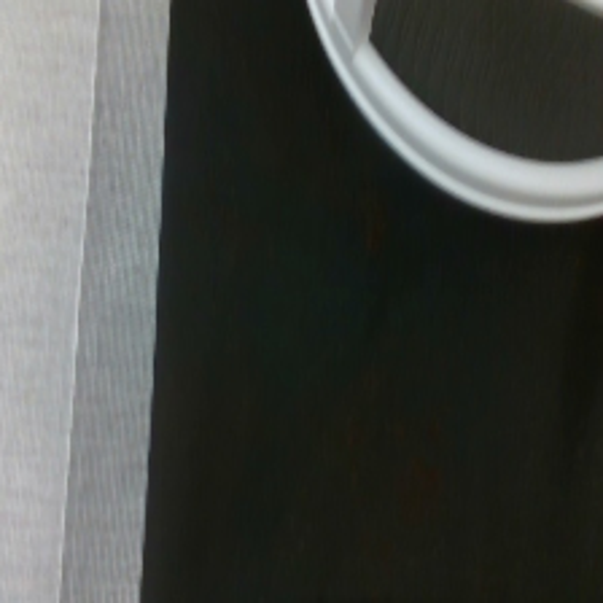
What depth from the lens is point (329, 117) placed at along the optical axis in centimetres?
39.6

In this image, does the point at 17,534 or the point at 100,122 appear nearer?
the point at 17,534

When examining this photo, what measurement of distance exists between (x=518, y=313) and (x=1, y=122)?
307mm

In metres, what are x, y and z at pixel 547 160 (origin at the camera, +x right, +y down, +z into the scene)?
(0.135, -0.054, 0.381)

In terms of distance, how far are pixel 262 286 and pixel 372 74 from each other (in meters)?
0.102

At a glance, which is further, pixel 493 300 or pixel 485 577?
pixel 493 300

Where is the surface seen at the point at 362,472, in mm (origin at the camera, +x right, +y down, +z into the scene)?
(28, 63, 365)

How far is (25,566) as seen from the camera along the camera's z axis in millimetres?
350

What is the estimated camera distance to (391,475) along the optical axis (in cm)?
36.6

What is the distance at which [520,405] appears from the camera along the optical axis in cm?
37.5

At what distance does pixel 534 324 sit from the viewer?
383 mm

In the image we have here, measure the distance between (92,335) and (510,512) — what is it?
0.787 ft

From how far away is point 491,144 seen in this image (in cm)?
37.9

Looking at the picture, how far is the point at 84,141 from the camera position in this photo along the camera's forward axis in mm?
387

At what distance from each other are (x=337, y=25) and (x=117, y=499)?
212mm

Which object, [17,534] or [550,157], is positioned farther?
[550,157]

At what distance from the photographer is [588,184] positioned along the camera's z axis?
380 millimetres

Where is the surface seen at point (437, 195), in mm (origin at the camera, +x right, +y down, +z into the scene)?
(75, -42, 392)

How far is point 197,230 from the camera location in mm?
382

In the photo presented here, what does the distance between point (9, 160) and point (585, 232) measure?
335 millimetres

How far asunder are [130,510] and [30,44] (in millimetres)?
192
